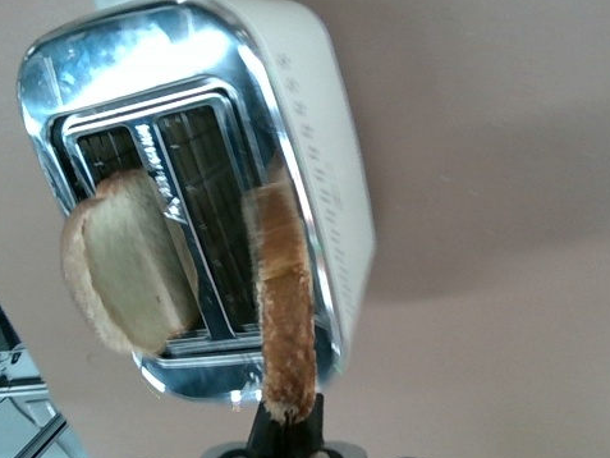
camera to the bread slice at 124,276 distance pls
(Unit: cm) 26.8 centimeters.
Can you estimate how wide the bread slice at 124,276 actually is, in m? 0.058 meters.
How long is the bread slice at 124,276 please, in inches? 3.7 inches.
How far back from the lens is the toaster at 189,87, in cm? 24.1 centimeters.
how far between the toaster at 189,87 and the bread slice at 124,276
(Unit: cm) 10.7 centimeters.
